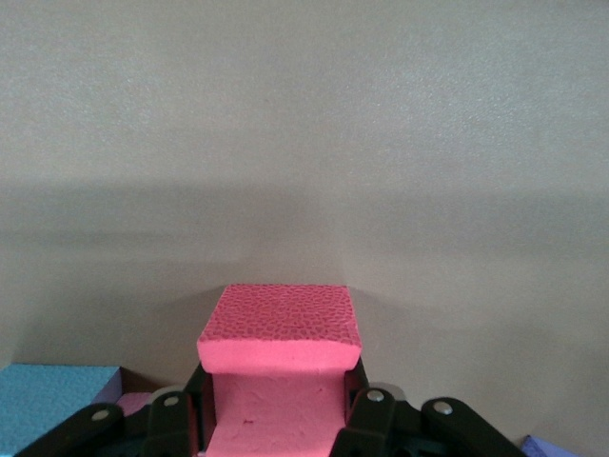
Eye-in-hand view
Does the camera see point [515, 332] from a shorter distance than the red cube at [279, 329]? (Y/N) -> N
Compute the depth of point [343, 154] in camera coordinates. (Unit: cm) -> Depth: 17.2 cm.
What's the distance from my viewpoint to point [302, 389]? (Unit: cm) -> Roughly 12.9 cm from the viewpoint.
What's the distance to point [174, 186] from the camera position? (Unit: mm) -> The camera is 172 mm from point [174, 186].
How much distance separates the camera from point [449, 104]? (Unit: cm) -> I'd say 16.9 cm.
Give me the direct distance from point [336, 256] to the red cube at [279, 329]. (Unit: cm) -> My estimate is 5.9 cm.
